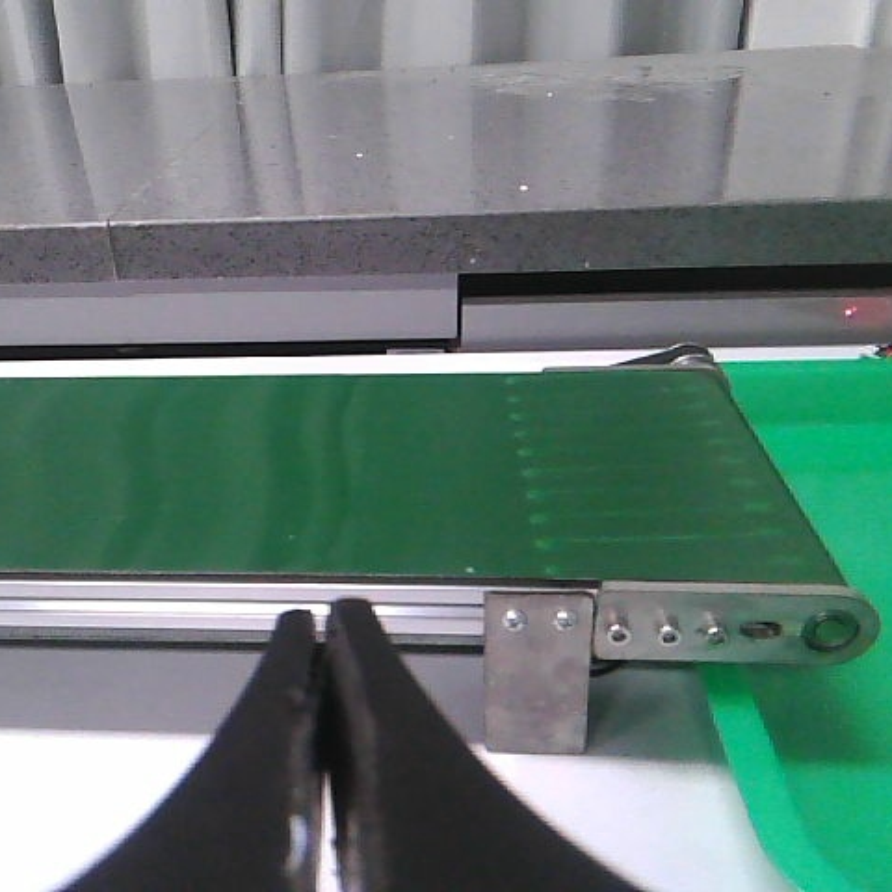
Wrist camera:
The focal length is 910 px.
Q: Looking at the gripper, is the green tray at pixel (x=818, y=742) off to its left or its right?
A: For the green tray at pixel (x=818, y=742), it's right.
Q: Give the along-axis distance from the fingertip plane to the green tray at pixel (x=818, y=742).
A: About 0.16 meters.
